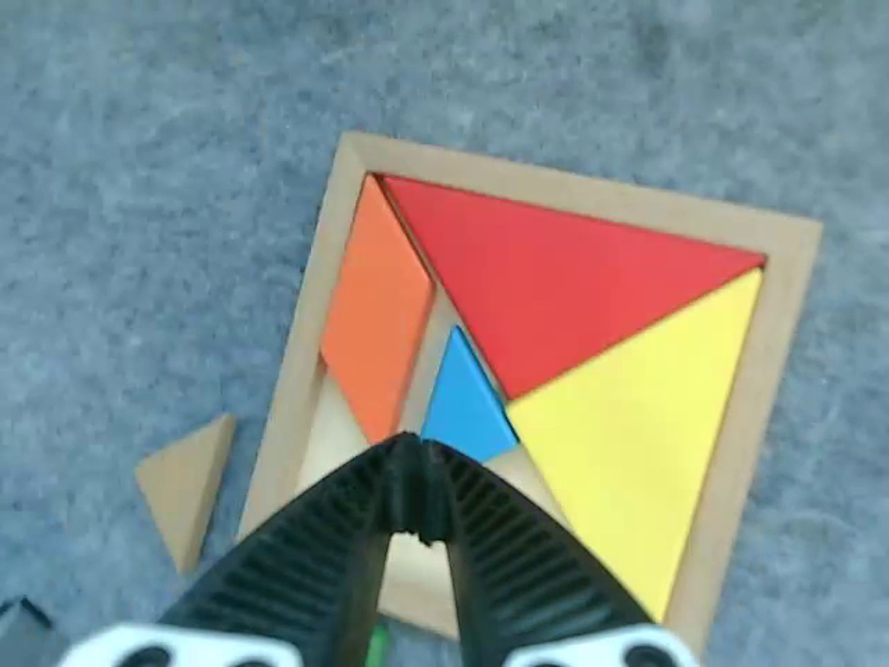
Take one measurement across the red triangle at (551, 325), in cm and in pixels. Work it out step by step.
Actual size ≈ 4.3 cm
Edges: (539, 385), (575, 214)
Size in the image = sqrt((575 - 539)^2 + (385 - 214)^2) = 175 px
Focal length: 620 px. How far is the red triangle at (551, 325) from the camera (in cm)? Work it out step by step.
Distance from the camera = focal length * actual size / size in the image = 620 * 4.3 / 175 = 15.2 cm
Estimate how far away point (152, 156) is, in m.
0.19
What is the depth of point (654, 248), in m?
0.15
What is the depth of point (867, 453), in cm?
14.4
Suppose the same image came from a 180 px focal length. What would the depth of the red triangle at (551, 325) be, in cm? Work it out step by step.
Distance from the camera = focal length * actual size / size in the image = 180 * 4.3 / 175 = 4.4 cm
